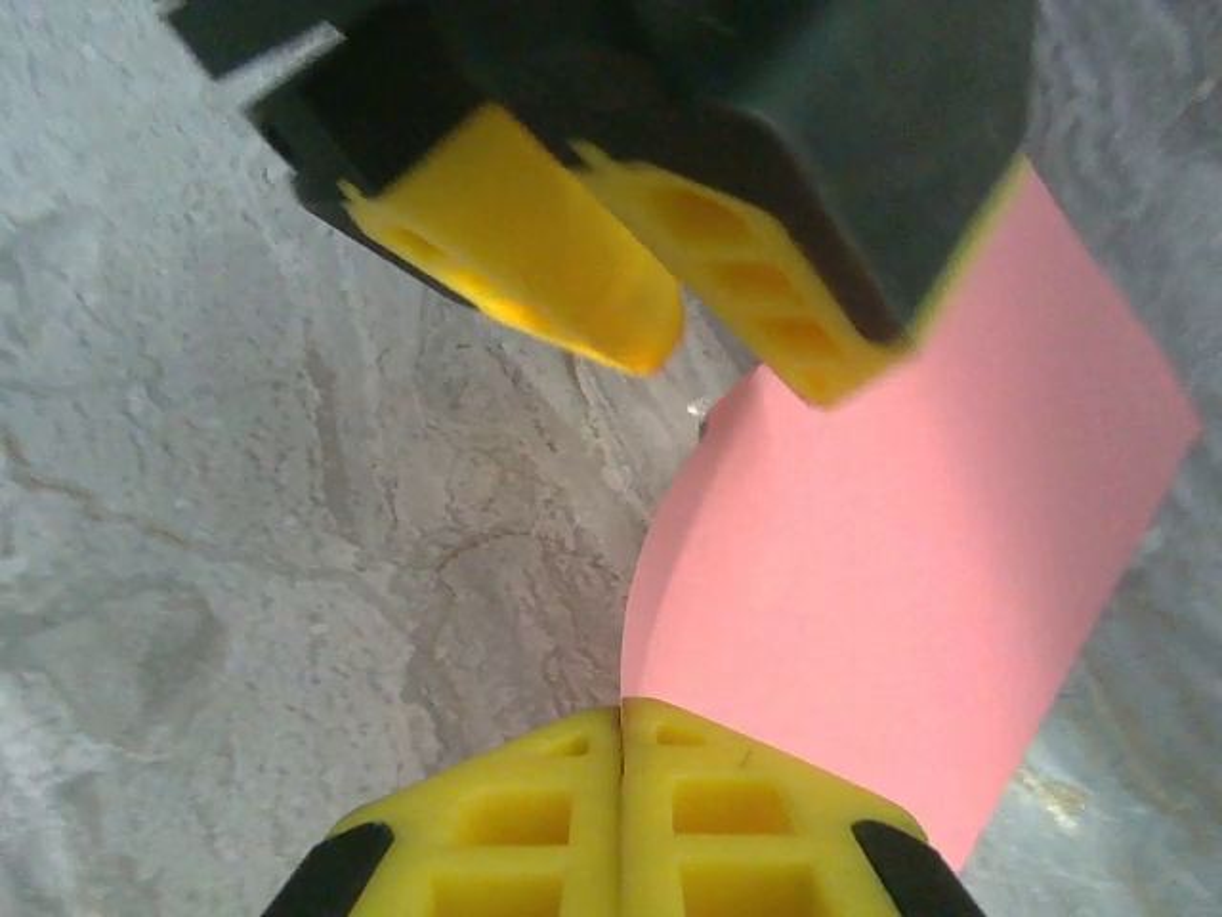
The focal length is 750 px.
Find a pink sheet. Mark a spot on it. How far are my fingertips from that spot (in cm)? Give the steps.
Where the fingertips would meet: pixel (622, 741), depth ~ 9.3 cm
Pink sheet: pixel (871, 587), depth ~ 15.6 cm
Ahead = object depth - fingertip depth = 15.6 - 9.3 = 6.3 cm
Right of the fingertips ~ 5.3 cm
Down from the fingertips ~ -0.9 cm
Total distance = sqrt(ahead**2 + right**2 + down**2) = sqrt(6.3**2 + 5.3**2 + (-0.9)**2) = 8.3 cm
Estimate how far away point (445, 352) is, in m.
0.173
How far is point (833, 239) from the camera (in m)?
0.065
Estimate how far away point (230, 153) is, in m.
0.186
